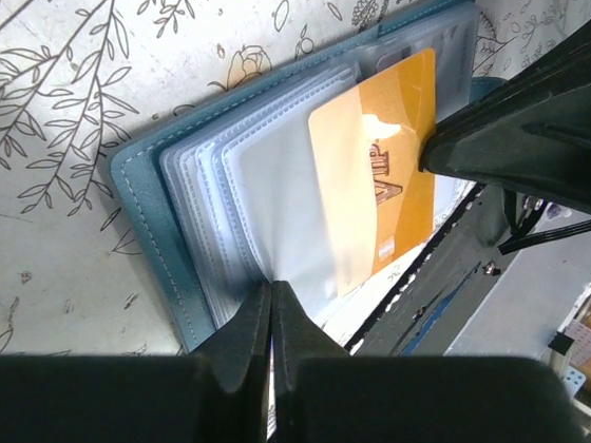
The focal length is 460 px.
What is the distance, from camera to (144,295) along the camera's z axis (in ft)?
0.441

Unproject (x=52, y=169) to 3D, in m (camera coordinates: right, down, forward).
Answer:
(-0.056, -0.012, 0.102)

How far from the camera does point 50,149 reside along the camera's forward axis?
0.100 meters

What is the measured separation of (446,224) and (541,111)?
0.111 m

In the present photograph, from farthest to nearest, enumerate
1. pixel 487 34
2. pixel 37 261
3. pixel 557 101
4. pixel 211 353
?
pixel 487 34 → pixel 557 101 → pixel 37 261 → pixel 211 353

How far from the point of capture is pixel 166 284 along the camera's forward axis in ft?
0.436

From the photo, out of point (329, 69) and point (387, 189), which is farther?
point (387, 189)

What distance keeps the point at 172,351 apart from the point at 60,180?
73 millimetres

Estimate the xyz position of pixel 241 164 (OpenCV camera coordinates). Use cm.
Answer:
(-1.5, -1.6, 12.4)

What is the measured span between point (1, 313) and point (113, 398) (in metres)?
0.096

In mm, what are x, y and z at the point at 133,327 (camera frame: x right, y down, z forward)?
(-50, 32, 136)

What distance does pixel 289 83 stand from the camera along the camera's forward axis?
5.24 inches

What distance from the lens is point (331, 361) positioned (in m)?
0.034

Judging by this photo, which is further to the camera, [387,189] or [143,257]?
[387,189]

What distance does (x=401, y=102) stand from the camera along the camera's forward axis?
15.5 cm

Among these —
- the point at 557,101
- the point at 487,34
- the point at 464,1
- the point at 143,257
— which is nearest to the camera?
the point at 143,257

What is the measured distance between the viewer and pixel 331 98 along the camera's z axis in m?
0.139

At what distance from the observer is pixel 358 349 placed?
0.814 ft

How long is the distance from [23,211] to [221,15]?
0.068 meters

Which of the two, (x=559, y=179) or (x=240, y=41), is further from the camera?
(x=559, y=179)

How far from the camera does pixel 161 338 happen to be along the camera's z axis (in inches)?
5.75

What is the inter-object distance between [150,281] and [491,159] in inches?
5.04

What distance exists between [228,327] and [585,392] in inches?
148.86
